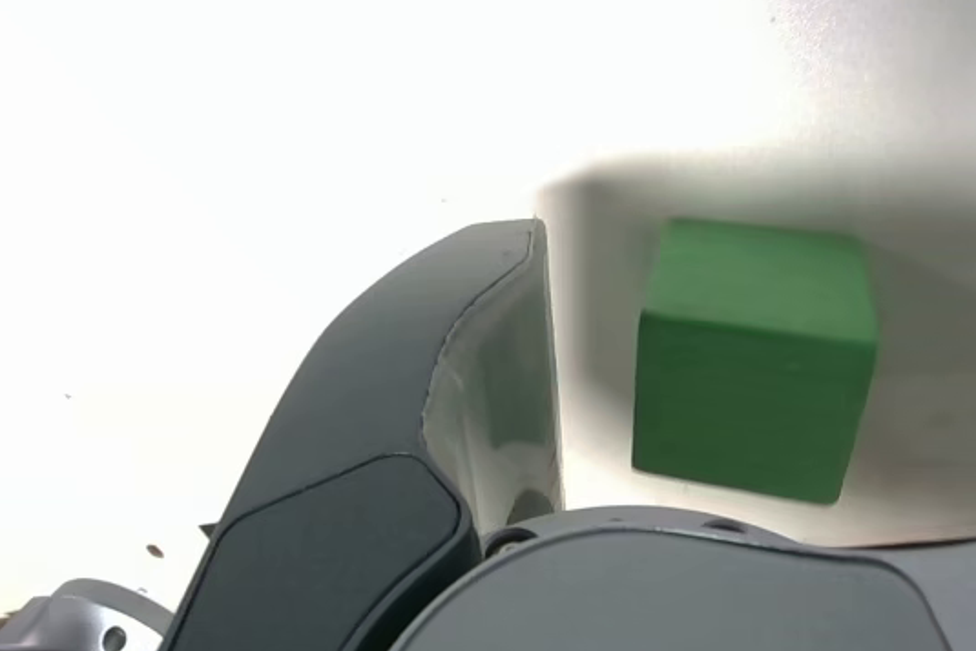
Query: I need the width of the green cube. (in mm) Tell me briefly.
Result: Best guess: 39 millimetres.
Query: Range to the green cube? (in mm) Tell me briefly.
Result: Somewhere near 124 millimetres.
